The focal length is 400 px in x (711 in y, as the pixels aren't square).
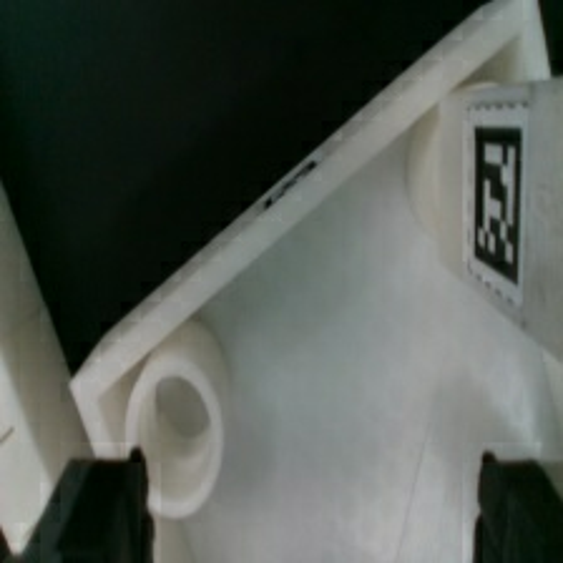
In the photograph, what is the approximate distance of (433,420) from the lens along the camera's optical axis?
16.8cm

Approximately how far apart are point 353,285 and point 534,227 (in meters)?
0.08

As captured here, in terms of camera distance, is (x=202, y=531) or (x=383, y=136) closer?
(x=383, y=136)

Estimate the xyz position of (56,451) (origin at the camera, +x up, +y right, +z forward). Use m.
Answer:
(-0.035, -0.082, 0.143)

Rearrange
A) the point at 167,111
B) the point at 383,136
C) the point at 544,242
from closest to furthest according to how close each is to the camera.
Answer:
the point at 544,242 → the point at 383,136 → the point at 167,111

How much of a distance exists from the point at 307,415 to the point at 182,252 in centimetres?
6.4

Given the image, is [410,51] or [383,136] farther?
[410,51]

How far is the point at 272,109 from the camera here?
15.3 centimetres

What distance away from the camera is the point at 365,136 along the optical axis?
12.6 centimetres

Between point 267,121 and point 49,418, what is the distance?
0.10 meters

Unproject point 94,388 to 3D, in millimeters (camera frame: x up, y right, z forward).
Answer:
(-21, -63, 132)

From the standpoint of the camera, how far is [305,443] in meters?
0.17

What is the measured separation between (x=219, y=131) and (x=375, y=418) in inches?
3.60

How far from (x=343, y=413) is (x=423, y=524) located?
4.6 cm

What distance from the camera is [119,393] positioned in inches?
5.45

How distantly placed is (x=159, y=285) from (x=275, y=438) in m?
0.06

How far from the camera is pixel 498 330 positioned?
0.16 metres

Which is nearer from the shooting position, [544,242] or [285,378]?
[544,242]

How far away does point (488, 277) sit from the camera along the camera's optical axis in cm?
10.1

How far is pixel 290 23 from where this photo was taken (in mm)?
150

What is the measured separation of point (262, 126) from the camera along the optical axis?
0.15 meters

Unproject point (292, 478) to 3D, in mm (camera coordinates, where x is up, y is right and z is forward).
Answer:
(-48, 3, 168)

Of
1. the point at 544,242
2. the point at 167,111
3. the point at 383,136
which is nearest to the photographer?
the point at 544,242
